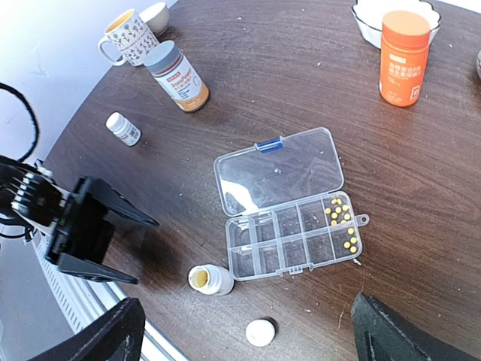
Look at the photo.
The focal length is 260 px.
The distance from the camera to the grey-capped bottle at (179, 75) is 32.1 cm.
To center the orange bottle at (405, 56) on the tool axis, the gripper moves 15.6 cm right and 11.8 cm up.
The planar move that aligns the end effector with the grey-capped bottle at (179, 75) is 9.1 cm left and 8.7 cm up.
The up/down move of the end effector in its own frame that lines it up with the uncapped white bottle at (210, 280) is 7.9 cm down.
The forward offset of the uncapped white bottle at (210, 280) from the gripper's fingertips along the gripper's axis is 9.5 cm.
